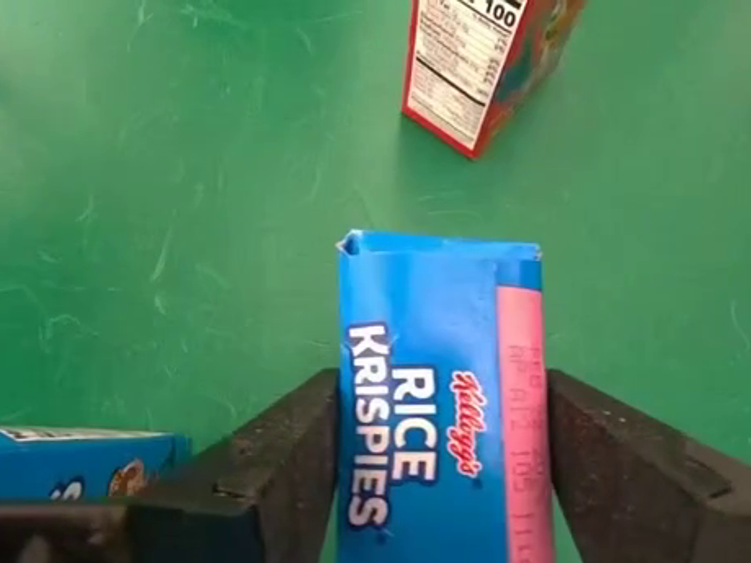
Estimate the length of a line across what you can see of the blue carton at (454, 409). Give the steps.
True span: about 3.7 cm
Edge pixels: (342, 409), (546, 409)
Span in pixels = 546 - 342 = 204 px
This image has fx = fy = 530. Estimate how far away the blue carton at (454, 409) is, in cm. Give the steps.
Depth = focal length * true span / span in pixels = 530 * 3.7 / 204 = 9.6 cm
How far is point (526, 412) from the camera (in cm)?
9.3
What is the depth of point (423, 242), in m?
0.097
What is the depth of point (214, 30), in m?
0.252
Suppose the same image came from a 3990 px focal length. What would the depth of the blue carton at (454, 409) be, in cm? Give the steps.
Depth = focal length * true span / span in pixels = 3990 * 3.7 / 204 = 72.4 cm
